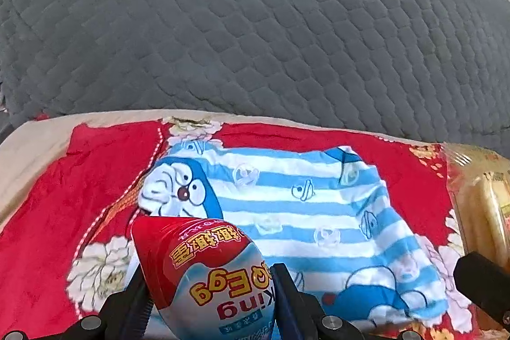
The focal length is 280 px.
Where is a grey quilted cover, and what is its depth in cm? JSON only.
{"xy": [306, 8], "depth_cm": 48.5}
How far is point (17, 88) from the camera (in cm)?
44.2
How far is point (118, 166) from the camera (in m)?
0.415
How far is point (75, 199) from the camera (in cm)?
36.2
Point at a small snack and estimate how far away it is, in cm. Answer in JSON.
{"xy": [207, 277], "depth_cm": 8.8}
